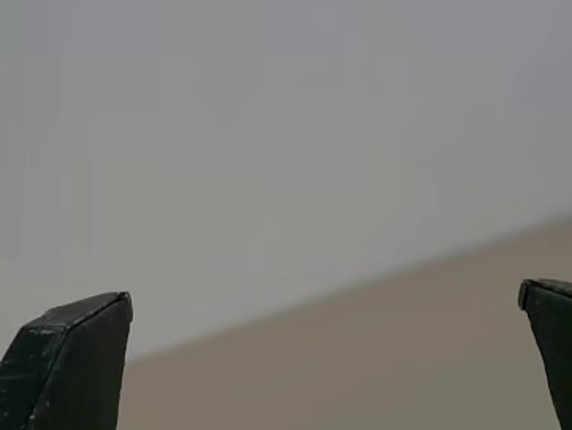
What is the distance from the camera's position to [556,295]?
9.5 centimetres

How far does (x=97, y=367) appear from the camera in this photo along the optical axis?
0.086m

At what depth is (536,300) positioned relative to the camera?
10.2 centimetres

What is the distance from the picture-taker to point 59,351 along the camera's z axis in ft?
0.238

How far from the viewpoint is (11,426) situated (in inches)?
2.42
